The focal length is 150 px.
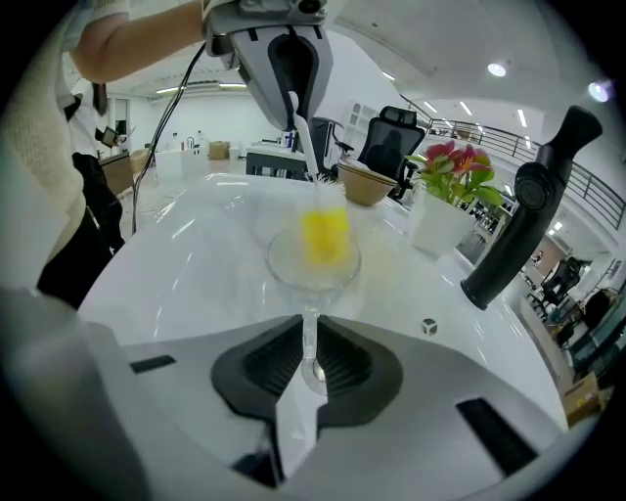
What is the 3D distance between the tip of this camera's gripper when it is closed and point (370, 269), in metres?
0.07

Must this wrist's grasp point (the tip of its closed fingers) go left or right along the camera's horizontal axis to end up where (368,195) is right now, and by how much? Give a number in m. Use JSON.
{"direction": "right", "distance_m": 0.103}

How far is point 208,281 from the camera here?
0.09 metres

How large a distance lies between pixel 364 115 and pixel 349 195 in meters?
3.89

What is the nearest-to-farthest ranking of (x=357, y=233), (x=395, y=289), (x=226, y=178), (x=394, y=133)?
(x=395, y=289)
(x=357, y=233)
(x=226, y=178)
(x=394, y=133)

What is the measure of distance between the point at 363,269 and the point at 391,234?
0.10 metres

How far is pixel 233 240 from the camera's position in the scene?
0.413ft

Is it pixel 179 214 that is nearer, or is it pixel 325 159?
pixel 179 214

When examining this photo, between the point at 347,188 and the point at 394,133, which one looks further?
the point at 394,133

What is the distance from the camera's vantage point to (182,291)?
0.07 meters

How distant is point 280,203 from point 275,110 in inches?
4.73

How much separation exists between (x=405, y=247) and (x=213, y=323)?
0.21 metres

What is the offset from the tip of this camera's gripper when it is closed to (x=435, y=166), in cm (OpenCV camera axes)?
(14.5, -14.2, 1.8)

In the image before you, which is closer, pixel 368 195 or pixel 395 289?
pixel 395 289

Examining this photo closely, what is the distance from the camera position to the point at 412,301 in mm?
110

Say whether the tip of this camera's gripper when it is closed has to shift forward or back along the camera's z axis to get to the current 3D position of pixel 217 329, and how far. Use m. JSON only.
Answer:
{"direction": "back", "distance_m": 0.041}

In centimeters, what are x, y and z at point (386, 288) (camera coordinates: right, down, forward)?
(6.6, 3.7, 11.9)

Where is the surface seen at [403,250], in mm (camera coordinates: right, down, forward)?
(112, 6, 164)

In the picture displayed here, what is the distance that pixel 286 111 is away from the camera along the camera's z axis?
102 millimetres

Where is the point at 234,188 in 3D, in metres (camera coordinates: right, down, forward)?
(-0.124, -0.091, 0.210)

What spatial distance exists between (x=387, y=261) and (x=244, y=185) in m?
0.24

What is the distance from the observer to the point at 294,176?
3.376ft

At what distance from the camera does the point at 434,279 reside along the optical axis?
13.1 centimetres

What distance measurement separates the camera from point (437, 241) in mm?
150

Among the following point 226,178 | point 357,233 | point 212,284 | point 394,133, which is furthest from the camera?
point 394,133

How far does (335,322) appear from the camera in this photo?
9.8 cm

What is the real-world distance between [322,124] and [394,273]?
8.845 ft
